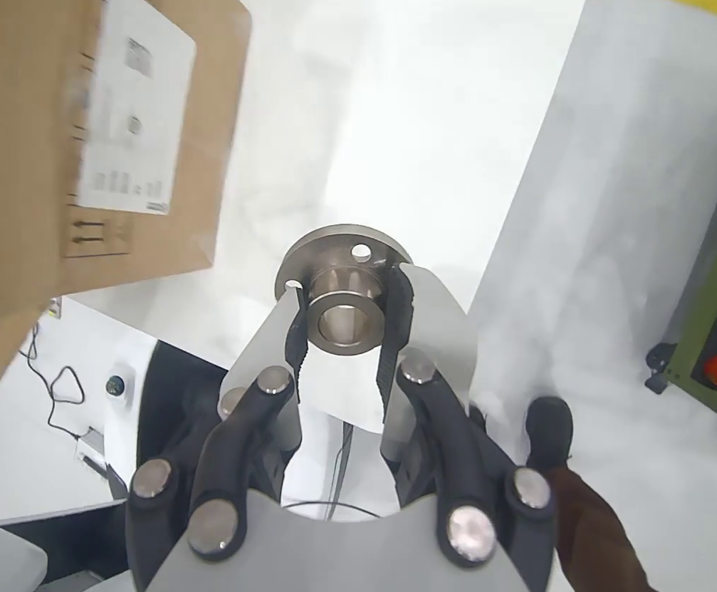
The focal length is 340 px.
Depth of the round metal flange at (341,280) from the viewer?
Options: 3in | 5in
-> 5in
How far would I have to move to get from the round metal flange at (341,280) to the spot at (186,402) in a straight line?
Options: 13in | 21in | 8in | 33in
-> 33in
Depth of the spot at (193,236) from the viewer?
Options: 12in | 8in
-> 12in
